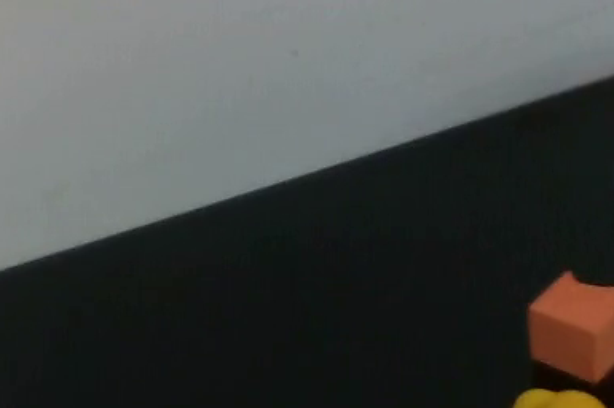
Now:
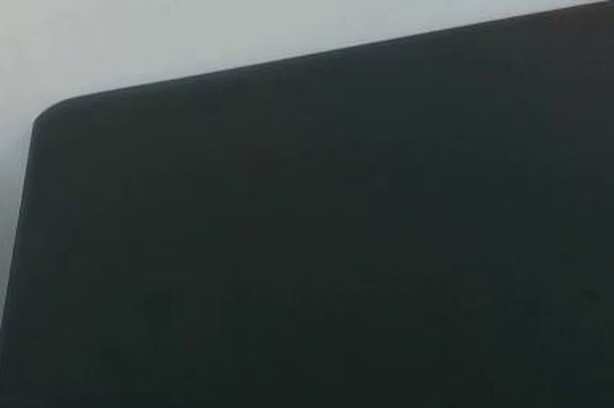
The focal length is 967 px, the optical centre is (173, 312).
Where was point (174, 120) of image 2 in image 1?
[80, 293]
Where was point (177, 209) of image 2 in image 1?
[95, 389]
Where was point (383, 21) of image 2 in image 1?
[255, 173]
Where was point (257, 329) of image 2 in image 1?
out of view
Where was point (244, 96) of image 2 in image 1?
[141, 261]
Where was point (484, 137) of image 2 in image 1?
[357, 282]
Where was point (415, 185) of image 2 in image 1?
[304, 338]
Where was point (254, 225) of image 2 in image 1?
[167, 397]
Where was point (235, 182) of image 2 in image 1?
[144, 353]
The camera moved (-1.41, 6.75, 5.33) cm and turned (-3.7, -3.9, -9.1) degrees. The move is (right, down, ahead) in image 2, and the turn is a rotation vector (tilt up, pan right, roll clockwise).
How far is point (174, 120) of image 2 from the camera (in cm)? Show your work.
Same point in image 1: (80, 293)
Lens distortion: small
Corrected for the turn = (80, 293) rotated by (3.7, 3.9, 9.1) degrees = (155, 222)
Disparity in y = 222 - 120 = 102 px
Pixels from centre = 222 - 312 = -90 px
Depth = (focal length · move down - pixels from centre · move ahead) / disparity = (967 · 6.75 - (-90) · 5.33) / 102 = (6527.25 - (-479.7)) / 102 = 7006.95 / 102 = 68.7 cm
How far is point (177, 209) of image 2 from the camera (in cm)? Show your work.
Same point in image 1: (95, 389)
Lens distortion: small
Corrected for the turn = (95, 389) rotated by (3.7, 3.9, 9.1) degrees = (155, 318)
Disparity in y = 318 - 209 = 109 px
Pixels from centre = 318 - 312 = 6 px
Depth = (focal length · move down - pixels from centre · move ahead) / disparity = (967 · 6.75 - 6 · 5.33) / 109 = (6527.25 - 31.98) / 109 = 6495.27 / 109 = 59.6 cm
